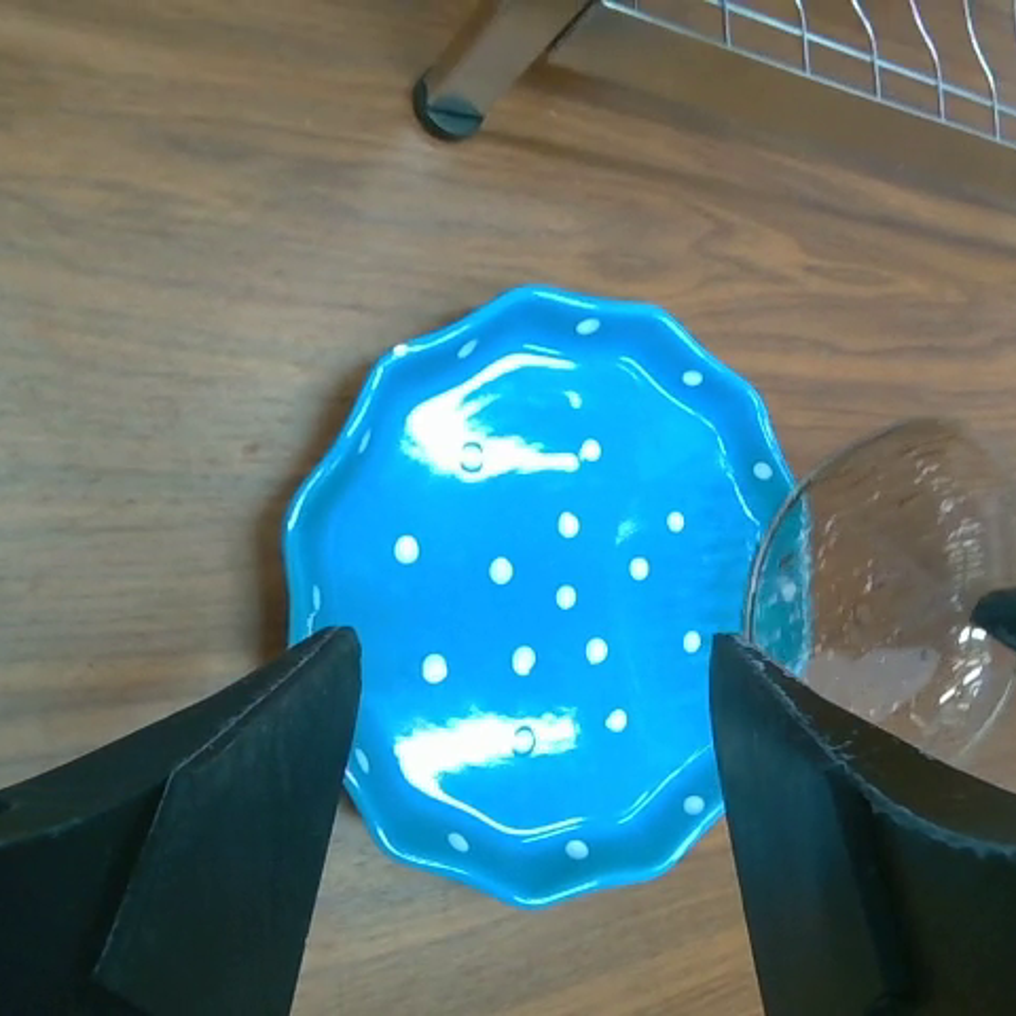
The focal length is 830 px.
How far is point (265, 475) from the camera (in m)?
0.241
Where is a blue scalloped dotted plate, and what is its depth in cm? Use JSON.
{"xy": [545, 496], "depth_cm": 27.6}
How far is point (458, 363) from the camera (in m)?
0.255
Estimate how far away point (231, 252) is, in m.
0.238
